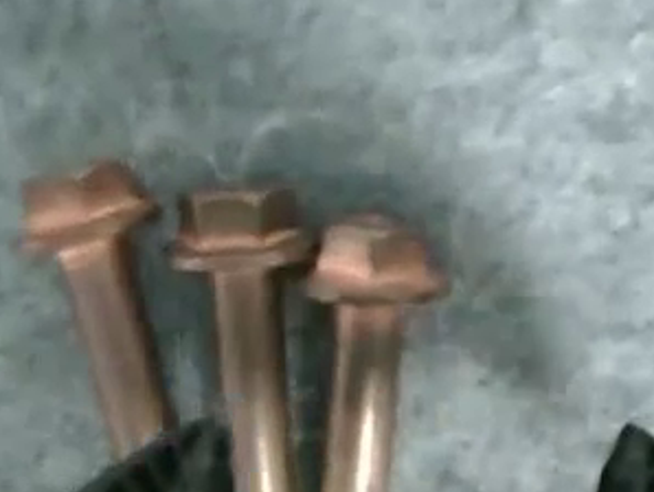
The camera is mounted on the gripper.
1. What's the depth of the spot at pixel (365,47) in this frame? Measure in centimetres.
13.5 centimetres
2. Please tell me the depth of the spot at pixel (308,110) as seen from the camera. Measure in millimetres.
137 millimetres
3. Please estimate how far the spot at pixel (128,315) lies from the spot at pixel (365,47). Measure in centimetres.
4.9 centimetres
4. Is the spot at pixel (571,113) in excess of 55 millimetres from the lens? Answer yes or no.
yes
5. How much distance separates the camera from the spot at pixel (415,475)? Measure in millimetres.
141 millimetres
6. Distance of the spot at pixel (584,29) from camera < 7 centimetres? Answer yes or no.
no
